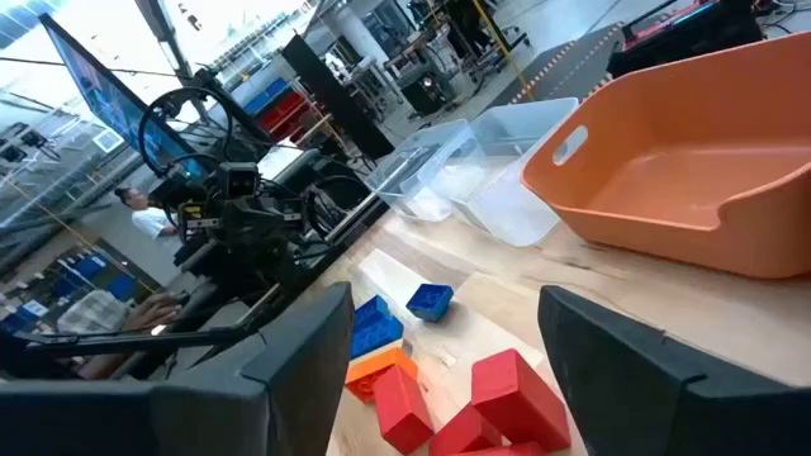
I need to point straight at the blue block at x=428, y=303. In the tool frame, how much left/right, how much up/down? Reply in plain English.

In the gripper frame, pointing the fingers straight at the blue block at x=428, y=303 calls for a shift of 0.2 inches to the right and 6.1 inches down.

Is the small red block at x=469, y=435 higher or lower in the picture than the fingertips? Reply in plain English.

In the picture, the small red block at x=469, y=435 appears lower than the fingertips.

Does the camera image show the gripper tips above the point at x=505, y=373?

Yes.

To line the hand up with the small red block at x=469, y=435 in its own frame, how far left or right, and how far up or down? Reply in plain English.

In the end effector's frame, pointing the fingers straight at the small red block at x=469, y=435 calls for a shift of 1.0 inches to the right and 6.4 inches down.

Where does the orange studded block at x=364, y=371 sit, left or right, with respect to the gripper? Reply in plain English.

Relative to the gripper, the orange studded block at x=364, y=371 is on the left.

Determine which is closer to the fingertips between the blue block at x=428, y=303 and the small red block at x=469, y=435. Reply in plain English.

Between the blue block at x=428, y=303 and the small red block at x=469, y=435, the end effector is closest to the small red block.

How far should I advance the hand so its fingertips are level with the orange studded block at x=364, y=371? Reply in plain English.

Along the tool axis, the orange studded block at x=364, y=371 sits beyond the tool tip by 8.3 inches.

